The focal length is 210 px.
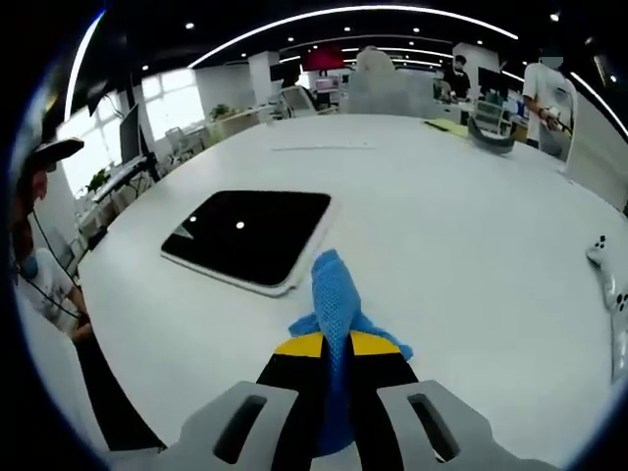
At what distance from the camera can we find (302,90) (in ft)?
5.266

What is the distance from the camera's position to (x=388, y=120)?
739 millimetres

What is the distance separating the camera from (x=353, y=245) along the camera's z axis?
0.676 feet

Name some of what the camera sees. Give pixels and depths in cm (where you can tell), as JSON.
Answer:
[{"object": "mirror", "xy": [248, 237]}, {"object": "white worktop", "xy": [471, 227], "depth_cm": 20.6}, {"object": "blue cleaning cloth", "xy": [336, 299], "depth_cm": 11.6}]

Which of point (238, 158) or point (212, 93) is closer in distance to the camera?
point (238, 158)

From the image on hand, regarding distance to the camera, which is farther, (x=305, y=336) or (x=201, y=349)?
(x=201, y=349)

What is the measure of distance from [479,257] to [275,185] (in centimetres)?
31.2

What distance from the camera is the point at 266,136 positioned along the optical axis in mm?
690

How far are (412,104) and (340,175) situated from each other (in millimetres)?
883

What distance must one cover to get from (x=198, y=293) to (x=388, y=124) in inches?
30.87

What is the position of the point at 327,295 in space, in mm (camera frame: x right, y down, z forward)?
(0, 32, 118)

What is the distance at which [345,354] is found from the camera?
0.298 feet

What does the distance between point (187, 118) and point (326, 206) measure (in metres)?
5.710

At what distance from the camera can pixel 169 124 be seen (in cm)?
324.4

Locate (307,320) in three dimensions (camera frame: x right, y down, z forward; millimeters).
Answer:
(-13, 55, 135)

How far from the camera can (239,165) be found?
1.511 ft

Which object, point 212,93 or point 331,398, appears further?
point 212,93

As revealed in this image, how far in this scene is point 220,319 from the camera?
0.156m
